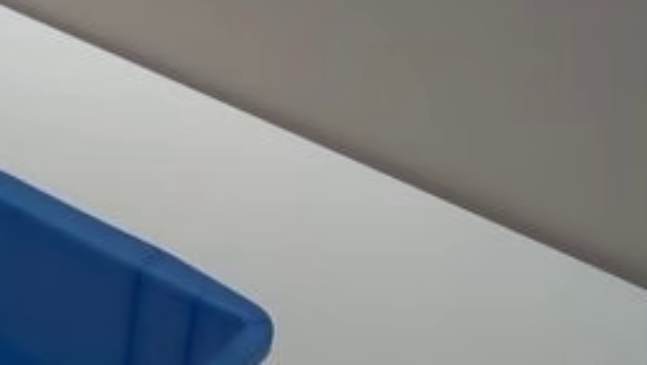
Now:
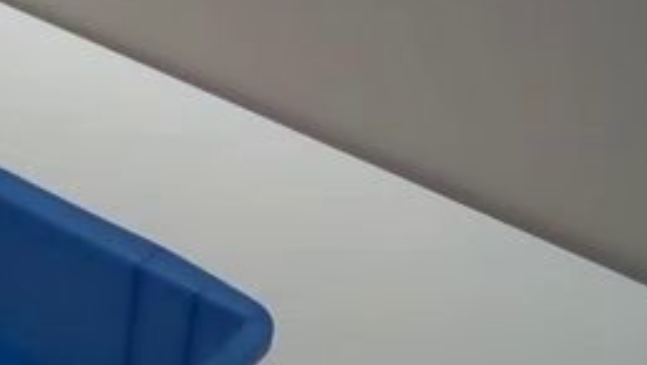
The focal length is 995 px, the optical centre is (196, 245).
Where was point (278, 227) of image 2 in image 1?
[277, 230]
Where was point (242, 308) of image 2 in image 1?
[243, 311]
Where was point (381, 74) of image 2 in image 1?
[380, 77]
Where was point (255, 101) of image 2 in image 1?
[255, 104]
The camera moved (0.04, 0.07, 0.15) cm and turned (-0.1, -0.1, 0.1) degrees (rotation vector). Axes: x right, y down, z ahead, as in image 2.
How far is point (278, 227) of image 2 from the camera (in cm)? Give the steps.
In image 1: (277, 230)
Lens distortion: small
With the camera's turn undone = (277, 230) rotated by (0.1, 0.1, -0.1) degrees = (279, 228)
Shift in x = 279 - 278 = 1 px, too small to triangulate
Estimated depth ≈ 49.1 cm
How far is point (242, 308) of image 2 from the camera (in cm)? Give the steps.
In image 1: (243, 311)
Lens distortion: small
With the camera's turn undone = (243, 311) rotated by (0.1, 0.1, -0.1) degrees = (245, 309)
Shift in x = 245 - 242 = 3 px, too small to triangulate
Estimated depth ≈ 32.2 cm
